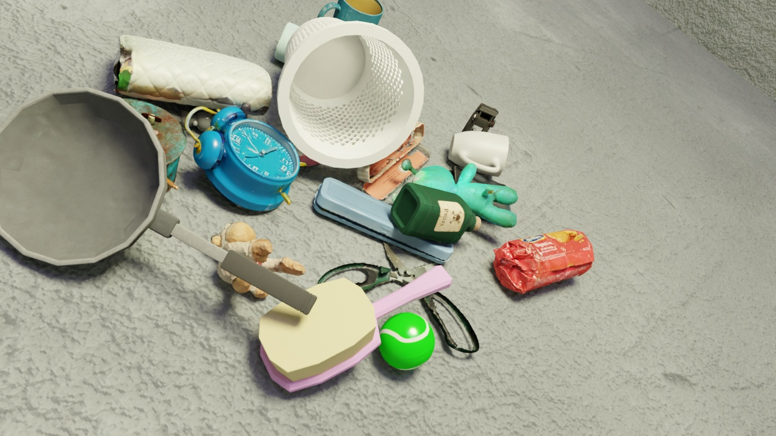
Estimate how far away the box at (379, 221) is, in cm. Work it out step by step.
Opposite edges: (316, 191), (451, 254)
Real span parallel to the image plane ≈ 21.0 cm
Apparent span = sqrt((451 - 316)^2 + (254 - 191)^2) = 149 px
Focal length ≈ 560 px
Distance = focal length * real span / apparent span = 560 * 21.0 / 149 = 78.9 cm
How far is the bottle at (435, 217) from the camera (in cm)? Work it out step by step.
Opposite edges: (392, 205), (479, 226)
Real span parallel to the image plane ≈ 12.4 cm
Apparent span = sqrt((479 - 392)^2 + (226 - 205)^2) = 89 px
Distance = focal length * real span / apparent span = 560 * 12.4 / 89 = 78.0 cm
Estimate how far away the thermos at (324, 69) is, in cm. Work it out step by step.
Opposite edges: (275, 58), (394, 58)
Real span parallel to the image plane ≈ 20.4 cm
Apparent span = 394 - 275 = 119 px
Distance = focal length * real span / apparent span = 560 * 20.4 / 119 = 96.0 cm
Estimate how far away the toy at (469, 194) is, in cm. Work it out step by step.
Opposite edges: (402, 161), (516, 218)
Real span parallel to the image plane ≈ 19.3 cm
Apparent span = sqrt((516 - 402)^2 + (218 - 161)^2) = 127 px
Distance = focal length * real span / apparent span = 560 * 19.3 / 127 = 85.1 cm
